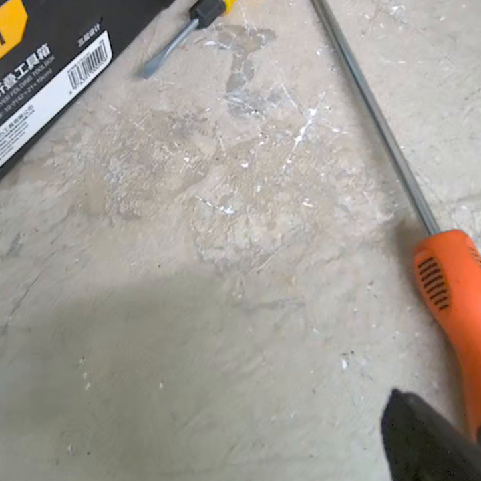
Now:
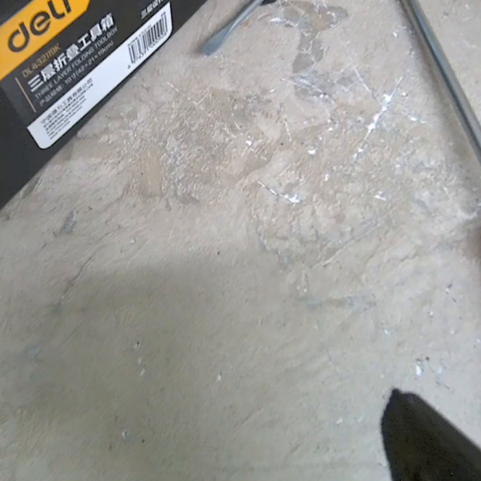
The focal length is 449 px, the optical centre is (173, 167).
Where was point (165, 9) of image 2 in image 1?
[102, 37]
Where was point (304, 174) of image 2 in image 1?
[238, 187]
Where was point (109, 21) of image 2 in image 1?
[45, 50]
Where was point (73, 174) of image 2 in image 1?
[20, 197]
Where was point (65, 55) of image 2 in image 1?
[2, 84]
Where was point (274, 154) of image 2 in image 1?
[210, 169]
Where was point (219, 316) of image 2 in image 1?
[160, 327]
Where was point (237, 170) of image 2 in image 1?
[176, 186]
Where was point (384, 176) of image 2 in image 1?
[310, 184]
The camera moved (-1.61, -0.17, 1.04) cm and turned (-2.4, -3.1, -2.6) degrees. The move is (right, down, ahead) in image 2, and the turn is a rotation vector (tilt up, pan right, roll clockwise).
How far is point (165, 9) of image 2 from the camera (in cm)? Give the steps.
Match in image 1: (102, 37)
Lens distortion: small, but non-square pixels can throw off triangulation
Depth ≈ 20.9 cm
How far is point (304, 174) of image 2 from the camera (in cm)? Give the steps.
Match in image 1: (238, 187)
Lens distortion: small
Corrected for the turn = (238, 187) rotated by (2.4, 3.1, 2.6) degrees = (262, 172)
Parallax in x = 262 − 304 = -42 px
Pixels from centre = 262 − 173 = 89 px
Depth = (focal length × move right − pixels from centre × move ahead) / parallax = (449 × (-1.61) − 89 × 1.04) / (-42) = (-722.89 − 92.56) / (-42) = -815.45 / (-42) = 19.4 cm
